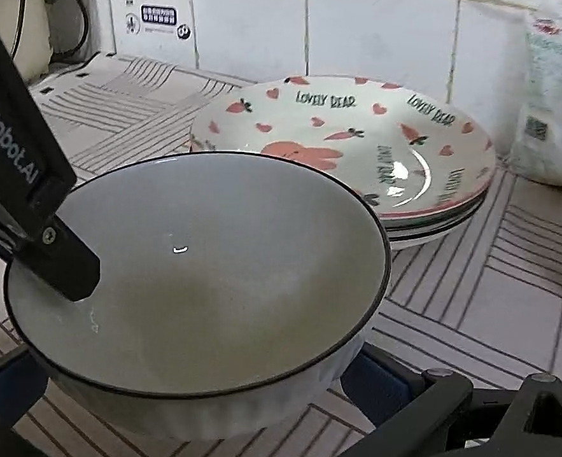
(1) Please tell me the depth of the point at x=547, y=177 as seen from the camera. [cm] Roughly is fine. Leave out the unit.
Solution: 34
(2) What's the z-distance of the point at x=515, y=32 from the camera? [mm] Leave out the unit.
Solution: 349
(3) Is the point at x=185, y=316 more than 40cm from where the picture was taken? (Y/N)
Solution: N
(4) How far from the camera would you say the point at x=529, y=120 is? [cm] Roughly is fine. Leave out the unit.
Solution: 34
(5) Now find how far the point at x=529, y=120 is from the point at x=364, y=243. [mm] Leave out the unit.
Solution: 273
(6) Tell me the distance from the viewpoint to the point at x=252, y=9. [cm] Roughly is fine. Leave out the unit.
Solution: 48
